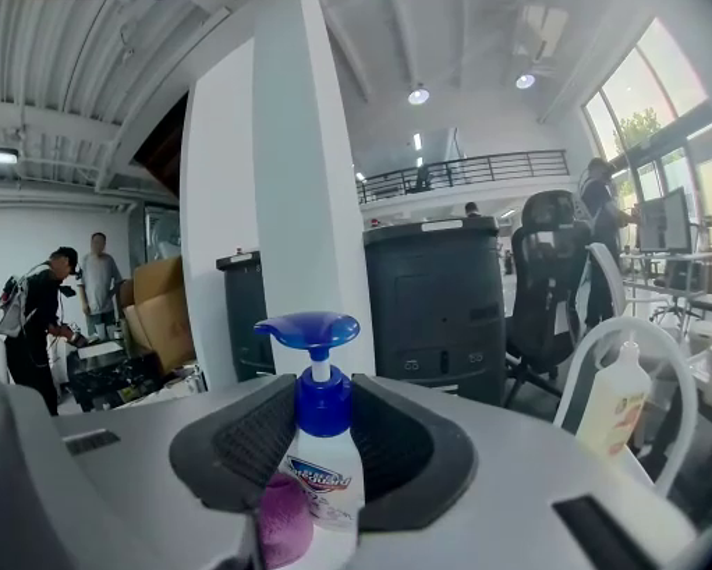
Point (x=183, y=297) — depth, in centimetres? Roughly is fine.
105 centimetres
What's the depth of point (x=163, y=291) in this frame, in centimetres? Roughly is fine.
94 centimetres
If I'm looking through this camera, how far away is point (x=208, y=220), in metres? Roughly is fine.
1.04 metres
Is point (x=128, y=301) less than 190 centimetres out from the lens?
yes
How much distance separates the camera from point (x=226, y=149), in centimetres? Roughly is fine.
113 centimetres
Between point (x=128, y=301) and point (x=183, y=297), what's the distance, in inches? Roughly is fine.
16 inches
